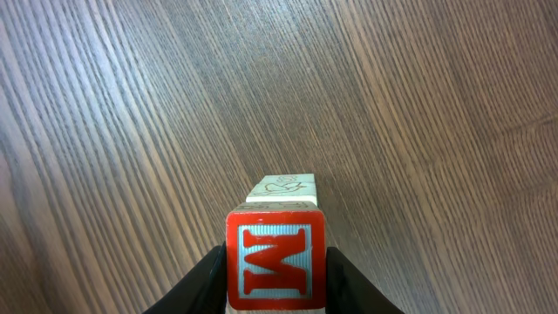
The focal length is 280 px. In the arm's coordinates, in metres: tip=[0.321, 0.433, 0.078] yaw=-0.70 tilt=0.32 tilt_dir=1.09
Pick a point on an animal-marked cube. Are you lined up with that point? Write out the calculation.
Animal-marked cube: at (275, 229)
Going straight down, the gripper lands at: (275, 260)
Error right in the image ≈ 0.000 m
Error up in the image ≈ 0.013 m
Image right, in the arm's axes = (cos(yaw), sin(yaw)) = (cos(-0.70), sin(-0.70)) = (0.765, -0.644)
Image up, in the arm's axes = (-sin(yaw), cos(yaw)) = (0.644, 0.765)
Move = error right · image right + error up · image up = 0.000 · (0.765, -0.644) + 0.013 · (0.644, 0.765) = (0.008, 0.010) m
New position = tip + move = (0.321, 0.433) + (0.008, 0.010) = (0.329, 0.443) m
Length of the move = √(0.008² + 0.010²) = 0.013 m
Lined up (within 0.02 m)? 0.013 < 0.02, so yes
